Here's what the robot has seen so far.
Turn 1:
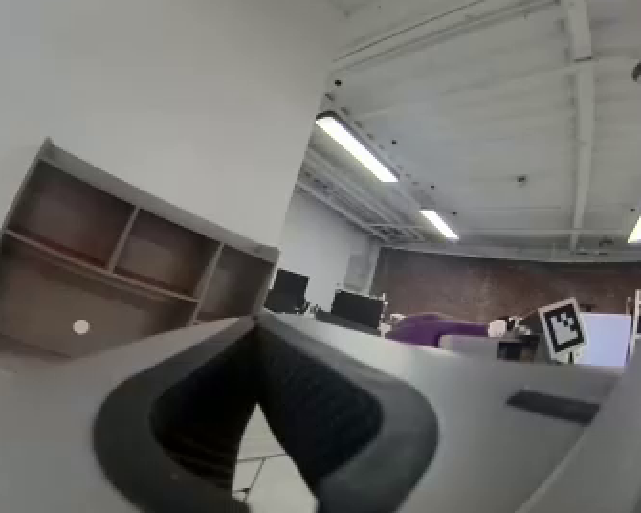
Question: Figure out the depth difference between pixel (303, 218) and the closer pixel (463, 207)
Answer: 798 millimeters

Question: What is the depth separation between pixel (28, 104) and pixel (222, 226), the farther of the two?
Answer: 621 millimeters

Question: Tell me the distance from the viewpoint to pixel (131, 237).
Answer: 816 millimeters

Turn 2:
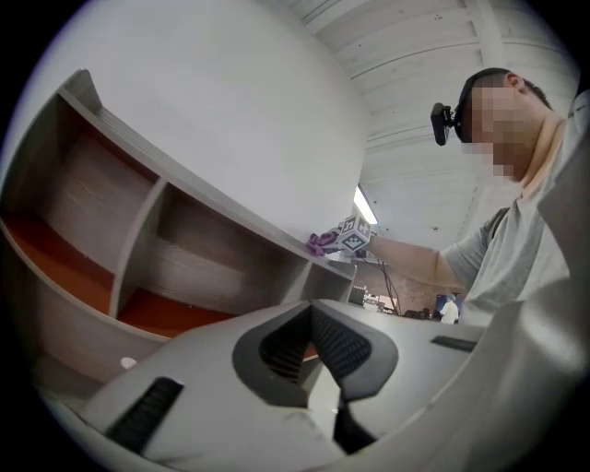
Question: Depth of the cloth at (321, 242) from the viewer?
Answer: 482 millimeters

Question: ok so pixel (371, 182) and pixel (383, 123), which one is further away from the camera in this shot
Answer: Pixel (371, 182)

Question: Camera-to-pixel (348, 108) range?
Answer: 763 millimeters

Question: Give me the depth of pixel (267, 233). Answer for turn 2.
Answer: 251 millimeters

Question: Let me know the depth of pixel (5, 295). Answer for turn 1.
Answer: 538 millimeters

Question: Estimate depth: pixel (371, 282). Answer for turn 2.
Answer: 5222 millimeters

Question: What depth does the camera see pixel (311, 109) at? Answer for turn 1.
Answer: 1373 millimeters

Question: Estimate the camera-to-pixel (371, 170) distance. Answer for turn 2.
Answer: 1896 millimeters

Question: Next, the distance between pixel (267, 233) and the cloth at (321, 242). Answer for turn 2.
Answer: 270 millimeters

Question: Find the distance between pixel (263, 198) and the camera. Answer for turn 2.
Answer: 399 millimeters

